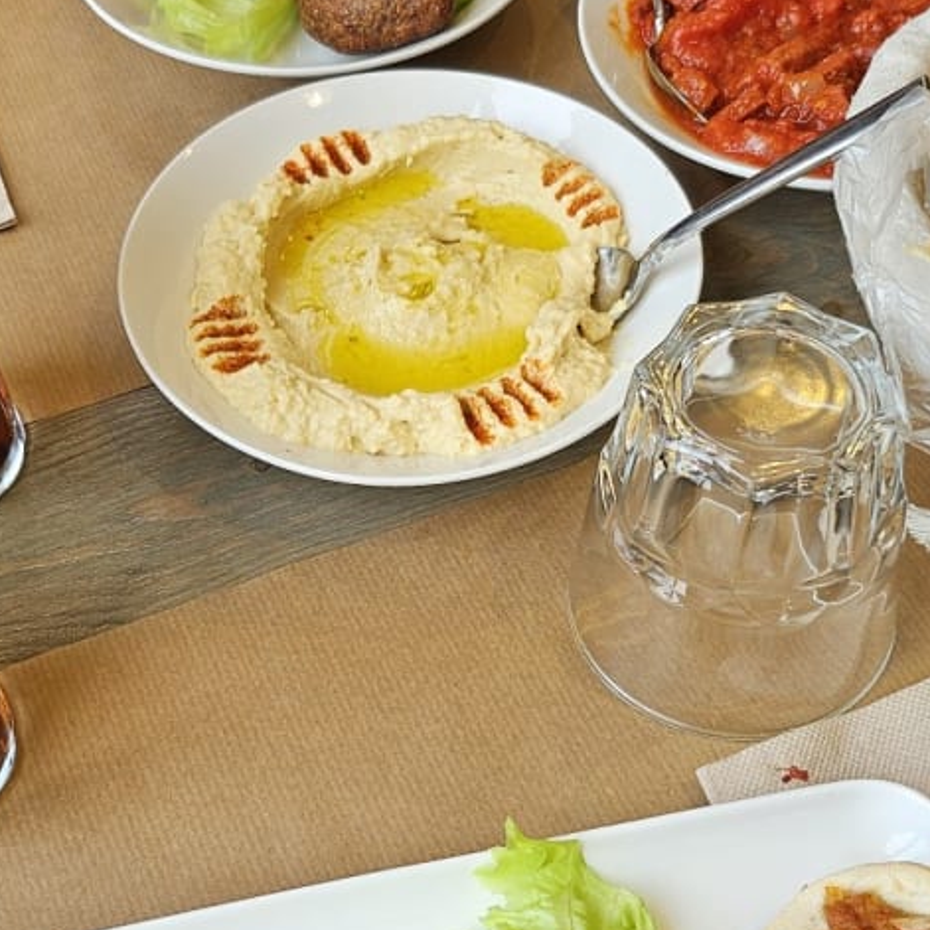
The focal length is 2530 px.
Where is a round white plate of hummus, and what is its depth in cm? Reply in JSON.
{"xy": [399, 275], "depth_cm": 79.2}
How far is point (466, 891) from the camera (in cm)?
64.1
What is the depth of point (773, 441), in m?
0.702
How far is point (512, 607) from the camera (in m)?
0.723
